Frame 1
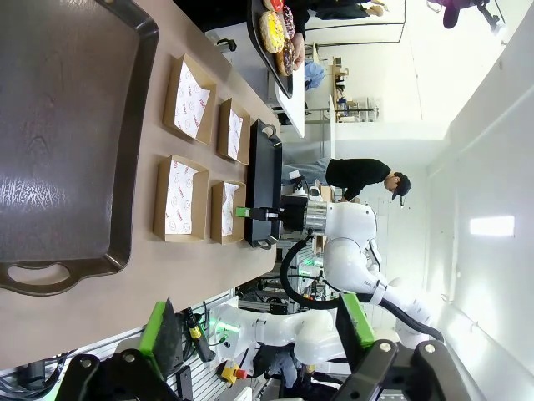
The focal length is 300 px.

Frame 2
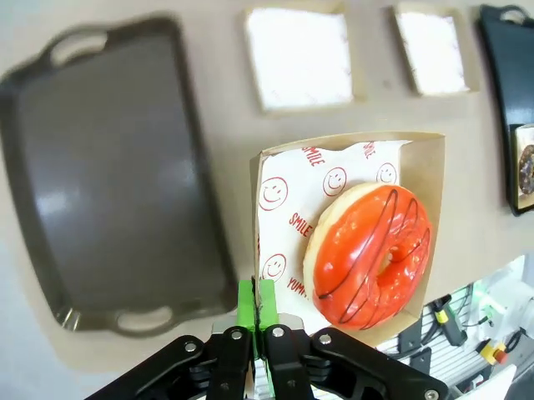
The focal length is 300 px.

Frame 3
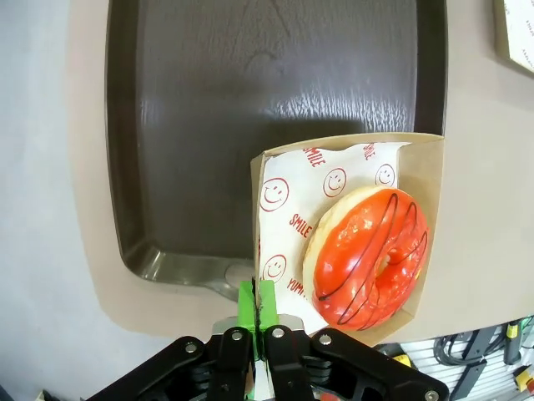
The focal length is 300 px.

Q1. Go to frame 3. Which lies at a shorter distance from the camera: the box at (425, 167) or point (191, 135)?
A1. The box at (425, 167).

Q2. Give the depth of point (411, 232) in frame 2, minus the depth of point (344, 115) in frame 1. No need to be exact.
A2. -451 centimeters.

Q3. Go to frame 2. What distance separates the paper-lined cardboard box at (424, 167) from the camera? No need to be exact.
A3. 17 centimeters.

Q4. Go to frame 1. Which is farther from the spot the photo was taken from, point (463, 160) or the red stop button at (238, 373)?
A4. Point (463, 160).

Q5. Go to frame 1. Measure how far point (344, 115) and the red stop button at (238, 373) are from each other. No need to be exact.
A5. 442 centimeters.

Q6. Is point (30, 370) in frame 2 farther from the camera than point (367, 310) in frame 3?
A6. Yep.

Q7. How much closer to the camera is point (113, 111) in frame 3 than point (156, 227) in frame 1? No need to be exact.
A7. 25 centimeters.

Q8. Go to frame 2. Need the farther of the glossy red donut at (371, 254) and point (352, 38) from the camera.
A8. Point (352, 38).

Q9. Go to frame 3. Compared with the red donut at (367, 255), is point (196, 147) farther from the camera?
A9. Yep.

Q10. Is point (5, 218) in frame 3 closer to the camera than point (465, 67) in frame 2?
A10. Nope.

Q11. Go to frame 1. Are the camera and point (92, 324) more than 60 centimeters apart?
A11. Nope.

